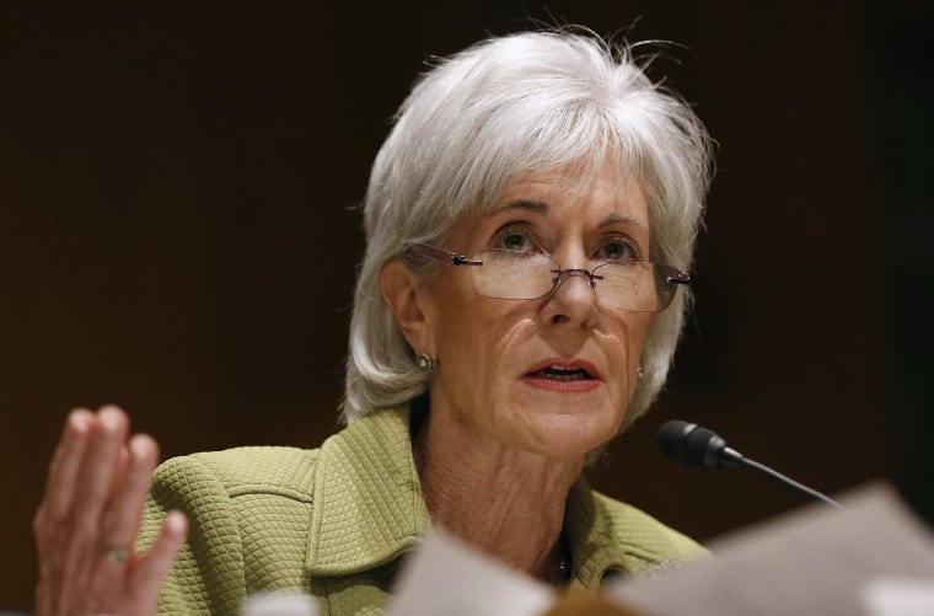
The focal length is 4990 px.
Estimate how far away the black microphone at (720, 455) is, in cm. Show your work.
Opposite edges: (658, 448), (838, 503)
Real span across the view ≈ 10.2 cm
Span in pixels = √((838 - 658)² + (503 - 448)²) = 188 px
Distance = focal length · real span / span in pixels = 4990 · 10.2 / 188 = 270.7 cm
